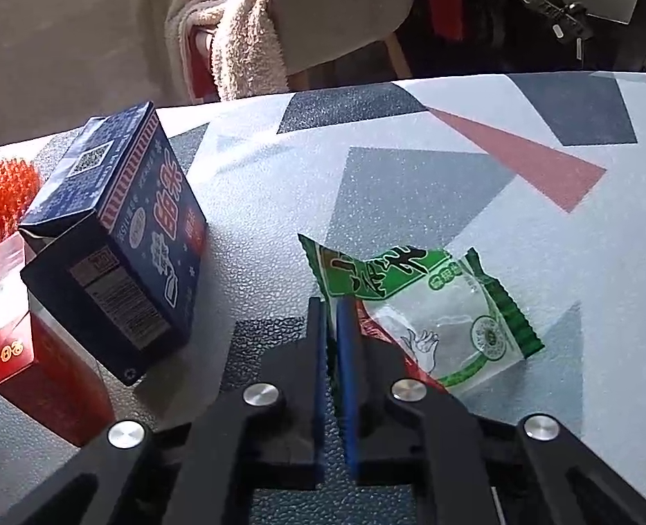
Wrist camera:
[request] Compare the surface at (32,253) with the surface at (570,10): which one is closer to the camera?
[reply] The surface at (32,253)
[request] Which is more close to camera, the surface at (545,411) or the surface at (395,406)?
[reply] The surface at (395,406)
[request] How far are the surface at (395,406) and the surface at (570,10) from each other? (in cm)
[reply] ~71.3 cm
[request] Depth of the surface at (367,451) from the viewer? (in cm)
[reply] ~7.0 cm
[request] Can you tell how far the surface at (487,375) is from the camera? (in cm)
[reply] ~14.4 cm
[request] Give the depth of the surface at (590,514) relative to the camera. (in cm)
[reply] ~5.2 cm
